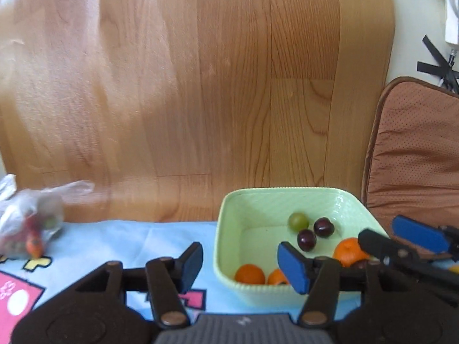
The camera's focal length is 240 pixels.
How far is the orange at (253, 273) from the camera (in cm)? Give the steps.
Actual span ≈ 2.7 cm
Edges: (235, 273), (264, 274)
Span in the image = √((264 − 235)² + (274 − 273)²) = 29 px
Distance from the camera = focal length × actual span ÷ span in the image = 240 × 2.7 ÷ 29 = 22.3 cm
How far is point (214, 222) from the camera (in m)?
0.34
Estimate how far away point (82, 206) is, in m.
0.33
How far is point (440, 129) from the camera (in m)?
0.30
